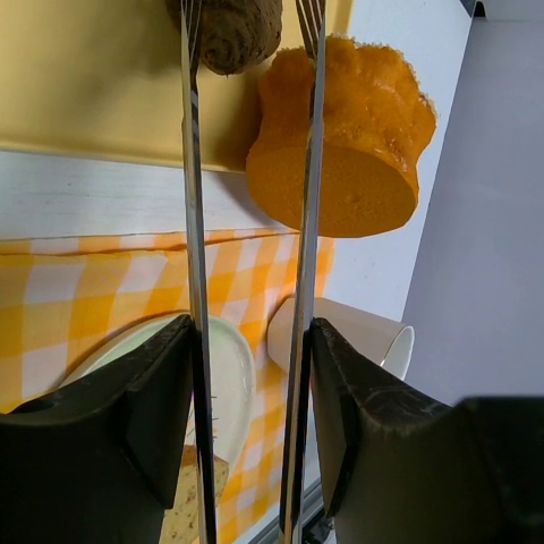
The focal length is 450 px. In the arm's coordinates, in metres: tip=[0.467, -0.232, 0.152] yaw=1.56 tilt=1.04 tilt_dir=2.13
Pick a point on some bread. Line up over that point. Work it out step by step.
Bread: at (184, 520)
Going straight down, the gripper lands at: (252, 326)
Error right in the image: about 0.044 m, ignoring height (the point only appears left of the landing spot because of the viewpoint)
Error up in the image: about -0.215 m
Image right, in the arm's axes = (cos(yaw), sin(yaw)) = (cos(1.56), sin(1.56)) = (0.011, 1.000)
Image up, in the arm's axes = (-sin(yaw), cos(yaw)) = (-1.000, 0.011)
Move = error right * image right + error up * image up = 0.044 * (0.011, 1.000) + (-0.215) * (-1.000, 0.011) = (0.215, 0.042) m
Goal = tip + move = (0.467, -0.232) + (0.215, 0.042) = (0.682, -0.190) m
Length of the move = sqrt(0.215^2 + 0.042^2) = 0.219 m
Already lined up (within 0.02 m)? 0.219 >= 0.02, so no
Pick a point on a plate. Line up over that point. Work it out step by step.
Plate: at (232, 359)
Going straight down, the gripper lands at: (252, 326)
Error right in the image: about 0.127 m, ignoring height (the point only appears left of the landing spot because of the viewpoint)
Error up in the image: about -0.128 m
Image right, in the arm's axes = (cos(yaw), sin(yaw)) = (cos(1.56), sin(1.56)) = (0.011, 1.000)
Image up, in the arm's axes = (-sin(yaw), cos(yaw)) = (-1.000, 0.011)
Move = error right * image right + error up * image up = 0.127 * (0.011, 1.000) + (-0.128) * (-1.000, 0.011) = (0.129, 0.126) m
Goal = tip + move = (0.467, -0.232) + (0.129, 0.126) = (0.596, -0.106) m
Length of the move = sqrt(0.129^2 + 0.126^2) = 0.180 m
Already lined up (within 0.02 m)? 0.180 >= 0.02, so no
